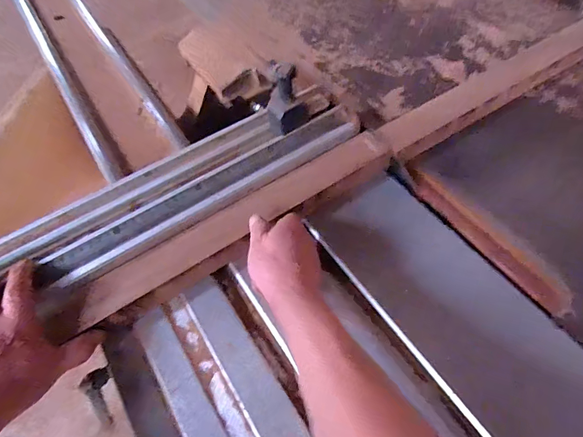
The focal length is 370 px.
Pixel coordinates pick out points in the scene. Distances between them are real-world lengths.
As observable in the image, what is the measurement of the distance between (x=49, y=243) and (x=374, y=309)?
1.199ft

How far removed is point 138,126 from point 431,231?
58.6cm

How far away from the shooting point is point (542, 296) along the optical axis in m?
0.40

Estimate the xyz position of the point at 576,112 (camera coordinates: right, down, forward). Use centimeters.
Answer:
(44.1, -16.4, 55.2)

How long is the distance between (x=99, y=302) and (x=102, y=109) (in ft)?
1.67

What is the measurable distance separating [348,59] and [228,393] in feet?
1.84

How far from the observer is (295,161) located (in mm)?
485

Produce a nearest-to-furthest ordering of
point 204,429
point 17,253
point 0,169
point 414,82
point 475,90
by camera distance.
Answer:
point 204,429
point 17,253
point 475,90
point 414,82
point 0,169

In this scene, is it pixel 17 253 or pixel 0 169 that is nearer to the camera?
pixel 17 253

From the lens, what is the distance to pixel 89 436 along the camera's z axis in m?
1.11

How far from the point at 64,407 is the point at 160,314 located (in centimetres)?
98.6

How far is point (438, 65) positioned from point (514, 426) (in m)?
0.55

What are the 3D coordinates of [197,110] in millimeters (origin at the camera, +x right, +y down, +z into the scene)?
(-199, -231, 808)

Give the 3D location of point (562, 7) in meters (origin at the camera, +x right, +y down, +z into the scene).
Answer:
(0.513, -0.400, 0.676)

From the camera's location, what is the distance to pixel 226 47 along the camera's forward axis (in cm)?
73.8

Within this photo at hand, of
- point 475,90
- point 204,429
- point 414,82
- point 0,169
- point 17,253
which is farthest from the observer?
point 0,169

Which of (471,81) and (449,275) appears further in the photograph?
(471,81)

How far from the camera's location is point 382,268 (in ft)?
1.43

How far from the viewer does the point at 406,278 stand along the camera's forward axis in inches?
16.82

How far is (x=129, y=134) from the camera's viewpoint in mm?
731

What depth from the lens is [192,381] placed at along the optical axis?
15.40 inches

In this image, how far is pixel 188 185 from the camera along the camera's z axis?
17.85 inches

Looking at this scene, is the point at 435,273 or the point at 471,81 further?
the point at 471,81
